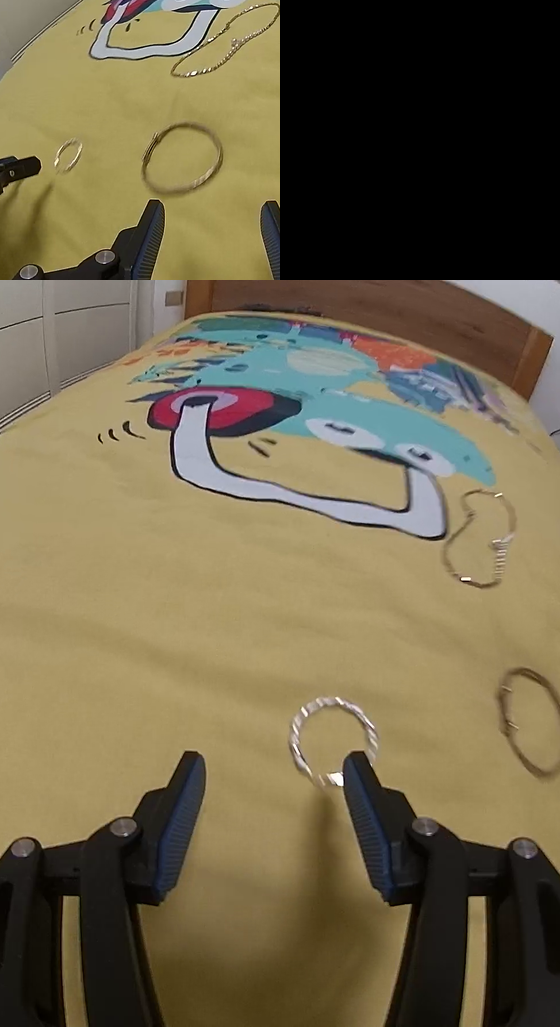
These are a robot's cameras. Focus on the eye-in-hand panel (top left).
Query: How far would I have to move to get from the spot at [167, 199] to the spot at [149, 138] in a straight line?
(A) 1.2 centimeters (B) 3.7 centimeters (C) 2.1 centimeters (D) 6.6 centimeters
Result: D
Query: How far is the spot at [167, 199] from me, looking through this camera?
(A) 19.7 centimeters (B) 49.2 centimeters (C) 31.1 centimeters (D) 12.4 centimeters
Result: A
Query: Nearer to camera: the spot at [208, 102], or the spot at [94, 40]?
(A) the spot at [208, 102] (B) the spot at [94, 40]
Result: A
Query: Need depth of the spot at [149, 138] from the camera.
(A) 11.3 centimeters (B) 24.2 centimeters
Result: B
Query: How do the spot at [61, 245] and the spot at [65, 97] compare, which is closer to the camera?
(A) the spot at [61, 245] (B) the spot at [65, 97]
Result: A
Query: Measure how far the spot at [94, 40] and the spot at [208, 102] are from each other.
(A) 31.6 centimeters (B) 18.9 centimeters (C) 52.8 centimeters (D) 88.3 centimeters
Result: A
Query: What's the distance between the spot at [65, 97] and the spot at [127, 60]?
(A) 10.5 centimeters (B) 3.1 centimeters (C) 1.7 centimeters (D) 5.7 centimeters
Result: A
Query: Depth to the spot at [127, 60], please.
(A) 77.2 centimeters (B) 35.1 centimeters
Result: B
